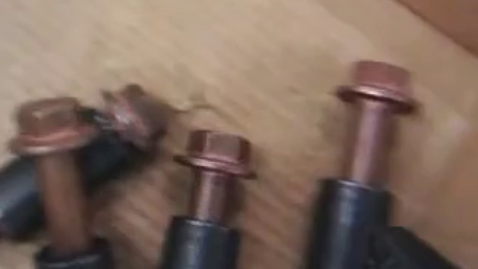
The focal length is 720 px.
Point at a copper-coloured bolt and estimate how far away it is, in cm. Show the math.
Location: (53, 127)
Edges: (51, 244), (57, 97)
Size in the image = sqrt((57 - 51)^2 + (244 - 97)^2) = 147 px
True size ≈ 3.3 cm
Distance = focal length * true size / size in the image = 720 * 3.3 / 147 = 16.2 cm
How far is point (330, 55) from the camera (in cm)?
19.6
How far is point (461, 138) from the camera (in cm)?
18.8
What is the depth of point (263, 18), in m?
0.197
